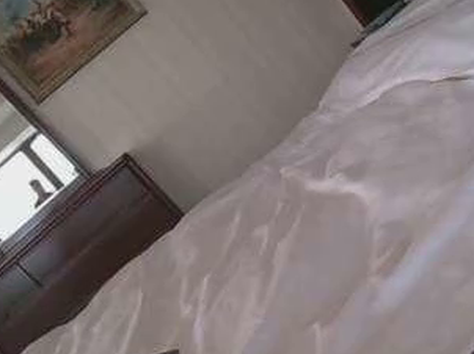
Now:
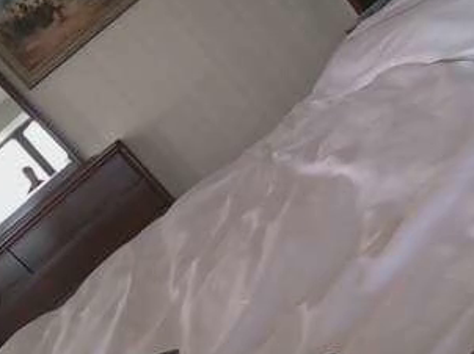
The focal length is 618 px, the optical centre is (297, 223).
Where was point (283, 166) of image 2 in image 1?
[291, 182]
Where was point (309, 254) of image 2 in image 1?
[320, 273]
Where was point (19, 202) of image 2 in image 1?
[28, 215]
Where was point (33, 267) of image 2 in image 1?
[42, 280]
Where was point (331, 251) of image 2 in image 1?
[342, 270]
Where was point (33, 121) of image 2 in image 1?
[41, 134]
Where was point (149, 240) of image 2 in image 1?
[159, 255]
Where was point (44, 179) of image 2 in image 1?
[52, 192]
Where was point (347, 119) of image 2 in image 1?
[355, 136]
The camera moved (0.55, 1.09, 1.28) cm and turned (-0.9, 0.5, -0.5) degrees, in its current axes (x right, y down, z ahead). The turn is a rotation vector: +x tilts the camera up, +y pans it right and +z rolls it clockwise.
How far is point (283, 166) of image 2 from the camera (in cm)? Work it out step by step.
Same point in image 1: (291, 182)
Lens distortion: small
Corrected for the turn = (291, 182) rotated by (0.9, -0.5, 0.5) degrees = (286, 172)
Parallax in y = 172 - 166 = 6 px, too small to triangulate
Depth ≈ 113.2 cm
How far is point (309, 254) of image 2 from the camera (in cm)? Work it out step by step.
Same point in image 1: (320, 273)
Lens distortion: small
Corrected for the turn = (320, 273) rotated by (0.9, -0.5, 0.5) degrees = (314, 263)
Parallax in y = 263 - 254 = 9 px, too small to triangulate
Depth ≈ 65.1 cm
